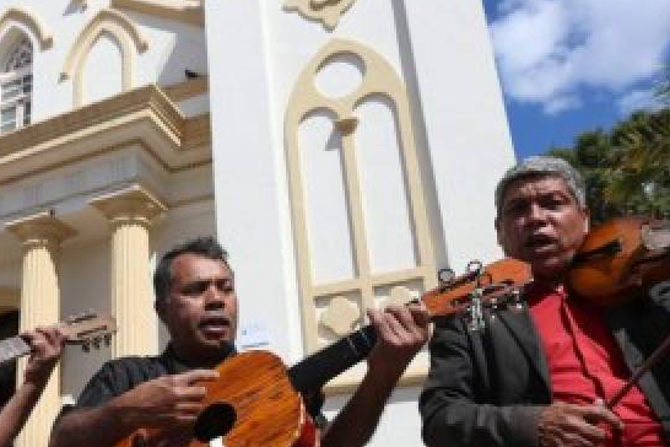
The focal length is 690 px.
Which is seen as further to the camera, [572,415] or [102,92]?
[102,92]

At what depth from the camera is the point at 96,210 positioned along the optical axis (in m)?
9.68

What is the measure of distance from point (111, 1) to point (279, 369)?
12.2 metres

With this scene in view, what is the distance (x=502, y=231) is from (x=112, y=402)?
3.81 ft

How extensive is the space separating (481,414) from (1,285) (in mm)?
11406

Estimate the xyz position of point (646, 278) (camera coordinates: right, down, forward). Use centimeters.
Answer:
(74, 15, 184)

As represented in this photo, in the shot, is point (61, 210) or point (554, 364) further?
point (61, 210)

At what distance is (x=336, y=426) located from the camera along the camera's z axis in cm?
175

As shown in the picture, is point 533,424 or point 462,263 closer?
point 533,424

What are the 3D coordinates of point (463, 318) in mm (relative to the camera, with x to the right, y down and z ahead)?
(328, 261, 1901)

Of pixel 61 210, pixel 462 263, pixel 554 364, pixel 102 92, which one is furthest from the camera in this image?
pixel 102 92

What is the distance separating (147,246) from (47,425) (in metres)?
2.82

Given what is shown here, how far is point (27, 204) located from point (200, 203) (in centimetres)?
272

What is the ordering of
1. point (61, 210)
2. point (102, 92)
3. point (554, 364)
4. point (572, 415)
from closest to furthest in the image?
1. point (572, 415)
2. point (554, 364)
3. point (61, 210)
4. point (102, 92)

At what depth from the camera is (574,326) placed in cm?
182

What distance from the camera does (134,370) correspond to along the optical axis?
1.79 m

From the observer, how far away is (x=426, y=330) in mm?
1810

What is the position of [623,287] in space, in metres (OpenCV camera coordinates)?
(0.69, 0.17, 1.83)

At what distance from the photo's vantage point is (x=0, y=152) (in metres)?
10.4

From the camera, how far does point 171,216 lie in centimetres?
1024

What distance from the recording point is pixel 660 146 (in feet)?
26.7

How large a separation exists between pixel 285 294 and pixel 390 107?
275cm

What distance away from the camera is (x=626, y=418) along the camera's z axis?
1.66 metres
